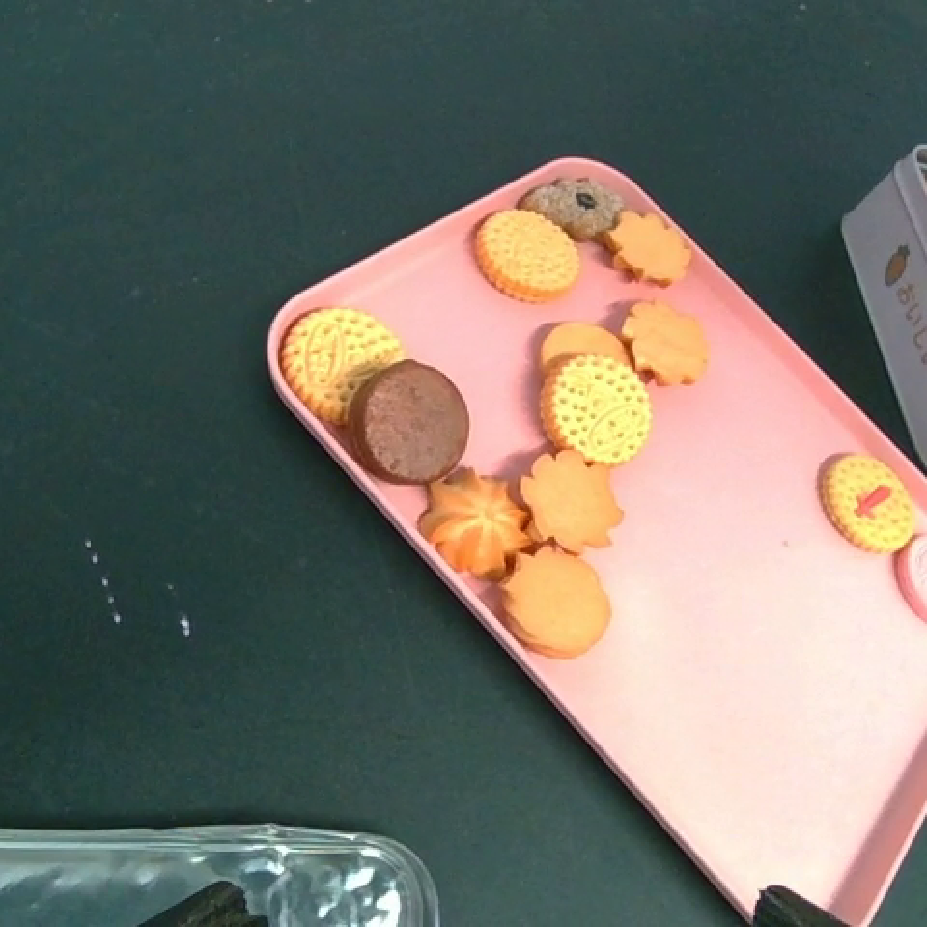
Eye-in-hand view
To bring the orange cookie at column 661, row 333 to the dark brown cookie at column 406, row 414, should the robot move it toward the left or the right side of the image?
left
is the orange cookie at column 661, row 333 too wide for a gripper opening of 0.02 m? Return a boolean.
true
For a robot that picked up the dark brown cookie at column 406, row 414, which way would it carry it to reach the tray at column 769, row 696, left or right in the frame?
right
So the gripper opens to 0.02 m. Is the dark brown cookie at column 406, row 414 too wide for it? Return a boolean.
true
